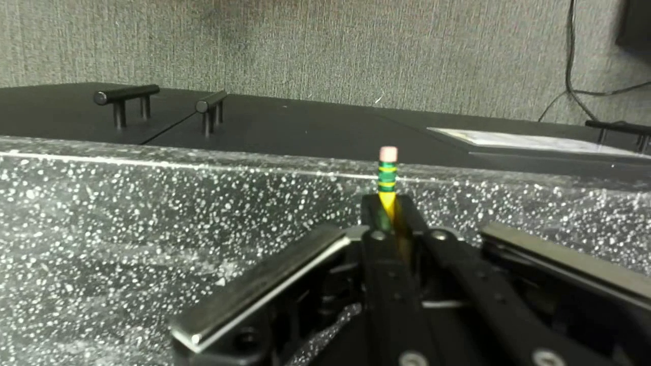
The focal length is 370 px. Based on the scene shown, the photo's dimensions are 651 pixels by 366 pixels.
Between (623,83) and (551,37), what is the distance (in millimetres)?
311

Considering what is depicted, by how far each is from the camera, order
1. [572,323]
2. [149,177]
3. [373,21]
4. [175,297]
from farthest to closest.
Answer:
1. [373,21]
2. [175,297]
3. [149,177]
4. [572,323]

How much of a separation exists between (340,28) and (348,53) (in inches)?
2.75

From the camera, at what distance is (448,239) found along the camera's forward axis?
12.8 cm

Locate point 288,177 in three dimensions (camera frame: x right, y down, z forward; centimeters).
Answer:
(-2.1, -0.4, 20.0)

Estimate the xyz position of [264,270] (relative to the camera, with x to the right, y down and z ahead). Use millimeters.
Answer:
(-18, 25, 108)

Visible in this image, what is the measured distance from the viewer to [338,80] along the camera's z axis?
3.474 ft

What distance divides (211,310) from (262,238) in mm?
114

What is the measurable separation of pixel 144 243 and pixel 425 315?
16.8 centimetres

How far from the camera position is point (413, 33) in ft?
3.449

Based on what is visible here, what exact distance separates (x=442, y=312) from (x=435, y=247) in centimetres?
3.1

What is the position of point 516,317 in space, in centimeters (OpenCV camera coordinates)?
(4.2, 3.0, 8.3)

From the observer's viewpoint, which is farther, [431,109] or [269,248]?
[431,109]

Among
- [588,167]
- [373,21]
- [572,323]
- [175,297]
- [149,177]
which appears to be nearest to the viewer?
[572,323]

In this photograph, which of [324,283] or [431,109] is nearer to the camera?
[324,283]

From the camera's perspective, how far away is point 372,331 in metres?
0.087

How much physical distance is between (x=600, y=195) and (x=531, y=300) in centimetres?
15.8

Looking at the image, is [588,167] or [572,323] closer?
[572,323]

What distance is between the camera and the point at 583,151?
50.9cm

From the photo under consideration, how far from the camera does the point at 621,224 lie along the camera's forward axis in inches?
9.21

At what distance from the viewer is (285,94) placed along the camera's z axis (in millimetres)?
1052

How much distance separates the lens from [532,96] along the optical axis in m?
1.159

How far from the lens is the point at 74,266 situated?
0.201 m
